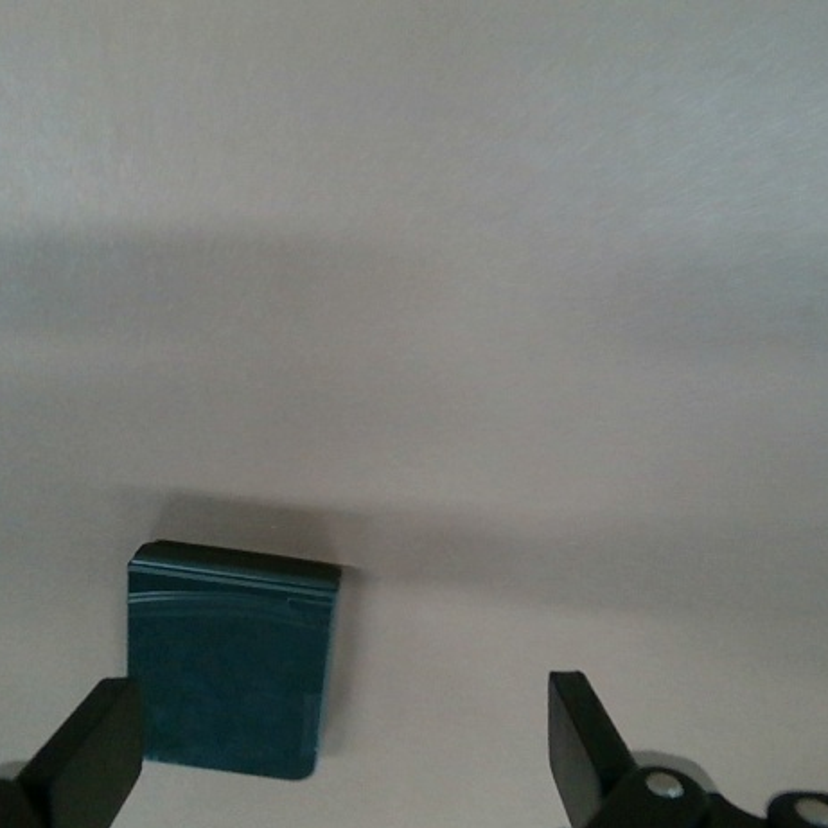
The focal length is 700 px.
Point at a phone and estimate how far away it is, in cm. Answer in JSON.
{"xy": [236, 674], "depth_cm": 24.4}
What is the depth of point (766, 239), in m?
0.211
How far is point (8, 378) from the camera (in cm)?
23.4
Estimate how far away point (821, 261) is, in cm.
21.2
